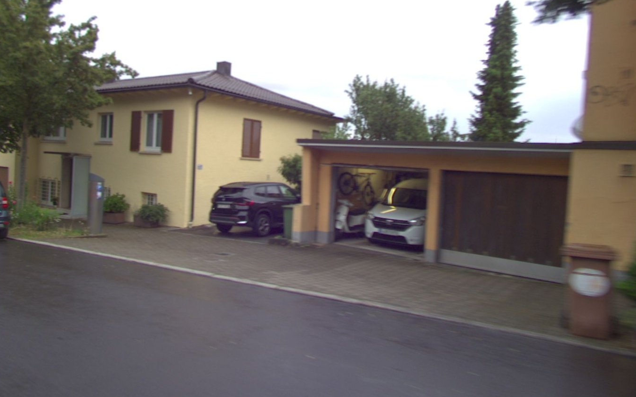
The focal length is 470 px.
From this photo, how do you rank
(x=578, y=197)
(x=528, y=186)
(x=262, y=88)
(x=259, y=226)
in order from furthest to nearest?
(x=262, y=88) > (x=259, y=226) > (x=528, y=186) > (x=578, y=197)

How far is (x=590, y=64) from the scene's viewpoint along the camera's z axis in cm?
937

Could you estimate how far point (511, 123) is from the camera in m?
21.8

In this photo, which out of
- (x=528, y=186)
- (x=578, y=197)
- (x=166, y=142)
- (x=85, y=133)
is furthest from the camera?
(x=85, y=133)

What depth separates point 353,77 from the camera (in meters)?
23.1

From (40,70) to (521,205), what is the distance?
44.4 feet

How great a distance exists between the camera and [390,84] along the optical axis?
872 inches

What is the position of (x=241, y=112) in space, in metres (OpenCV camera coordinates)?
(-3.02, -3.29, 18.05)

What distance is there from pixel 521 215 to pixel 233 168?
10.8 metres

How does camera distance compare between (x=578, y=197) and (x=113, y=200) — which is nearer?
(x=578, y=197)

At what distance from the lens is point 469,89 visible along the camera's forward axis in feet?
73.2

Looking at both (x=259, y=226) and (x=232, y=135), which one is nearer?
(x=259, y=226)

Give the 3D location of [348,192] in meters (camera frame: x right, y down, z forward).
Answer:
(0.87, -0.18, 14.04)

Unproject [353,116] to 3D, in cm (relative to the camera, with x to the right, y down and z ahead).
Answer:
(176, -397, 2352)

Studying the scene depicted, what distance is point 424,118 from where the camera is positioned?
23.6m

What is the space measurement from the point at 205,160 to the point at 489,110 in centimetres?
1325

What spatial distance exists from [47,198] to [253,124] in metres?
10.8

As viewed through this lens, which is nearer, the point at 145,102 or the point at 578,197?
the point at 578,197

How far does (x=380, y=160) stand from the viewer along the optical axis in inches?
463

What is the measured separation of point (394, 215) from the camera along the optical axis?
12.3m

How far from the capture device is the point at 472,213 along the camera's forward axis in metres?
10.9

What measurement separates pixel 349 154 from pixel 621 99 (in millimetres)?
5696

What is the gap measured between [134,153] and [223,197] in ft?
18.3
